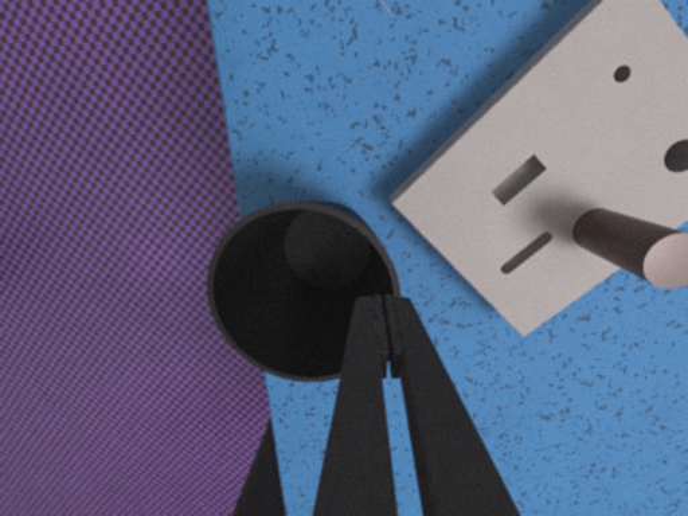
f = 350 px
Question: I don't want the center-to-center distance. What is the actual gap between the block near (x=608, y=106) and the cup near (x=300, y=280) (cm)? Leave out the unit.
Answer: 1.4

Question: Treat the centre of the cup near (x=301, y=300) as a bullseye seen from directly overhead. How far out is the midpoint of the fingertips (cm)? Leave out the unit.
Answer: 2.9

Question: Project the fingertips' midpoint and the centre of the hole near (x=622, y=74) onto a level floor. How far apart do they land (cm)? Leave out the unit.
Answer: 11.3

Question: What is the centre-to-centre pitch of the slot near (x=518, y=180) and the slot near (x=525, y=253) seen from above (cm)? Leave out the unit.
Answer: 3.3

